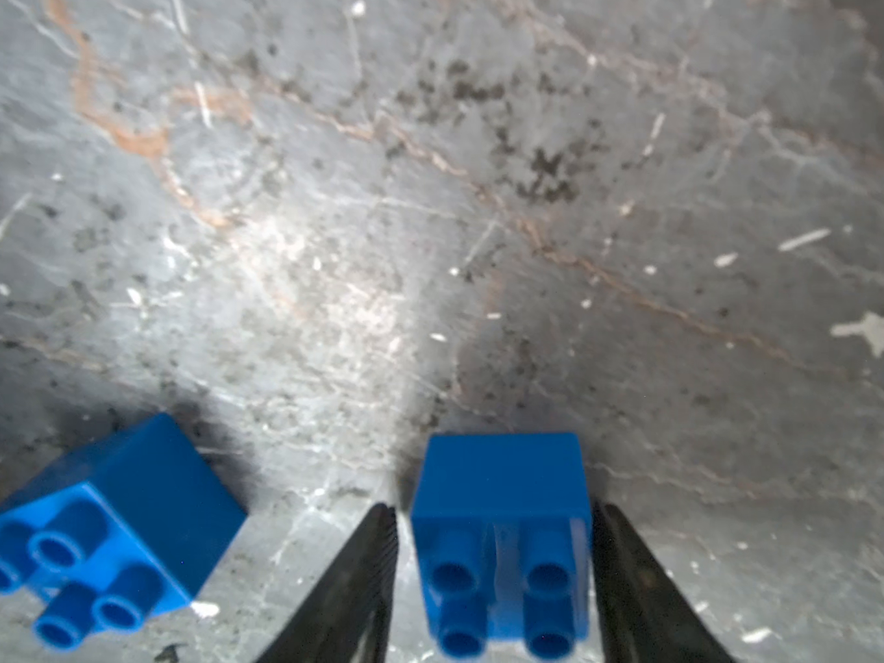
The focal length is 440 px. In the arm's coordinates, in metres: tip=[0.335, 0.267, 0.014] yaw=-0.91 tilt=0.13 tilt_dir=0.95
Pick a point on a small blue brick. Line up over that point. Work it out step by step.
Small blue brick: at (503, 507)
Going straight down, the gripper lands at: (502, 524)
Error right in the picture ≈ 0.001 m
Error up in the picture ≈ 0.017 m
Picture right, in the arm's axes = (cos(yaw), sin(yaw)) = (cos(-0.91), sin(-0.91)) = (0.614, -0.790)
Picture up, in the arm's axes = (-sin(yaw), cos(yaw)) = (0.790, 0.614)
Move = error right · picture right + error up · picture up = 0.001 · (0.614, -0.790) + 0.017 · (0.790, 0.614) = (0.014, 0.010) m
Goal = tip + move = (0.335, 0.267) + (0.014, 0.010) = (0.349, 0.277) m
Distance to move = √(0.014² + 0.010²) = 0.017 m
Lined up before the move (within 0.02 m)? 0.017 < 0.02, so yes
